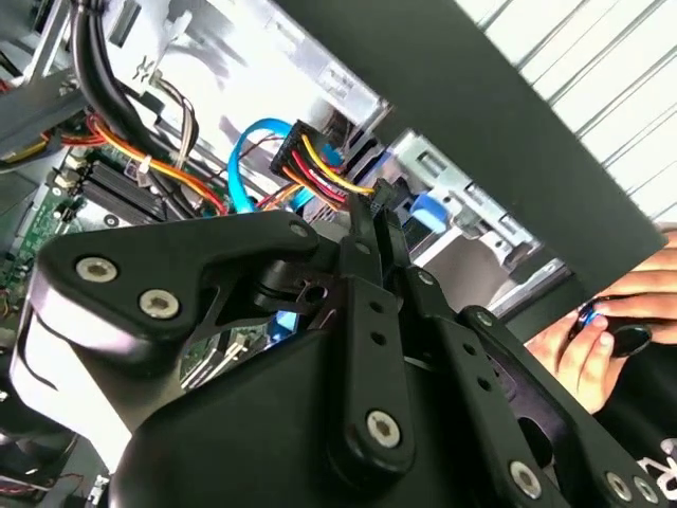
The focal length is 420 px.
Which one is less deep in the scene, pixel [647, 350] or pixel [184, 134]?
pixel [184, 134]
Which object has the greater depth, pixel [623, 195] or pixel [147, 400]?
pixel [623, 195]
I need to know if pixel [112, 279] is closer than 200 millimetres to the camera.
yes
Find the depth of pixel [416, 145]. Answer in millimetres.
153
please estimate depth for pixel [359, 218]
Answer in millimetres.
145
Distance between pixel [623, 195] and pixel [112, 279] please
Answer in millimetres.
178
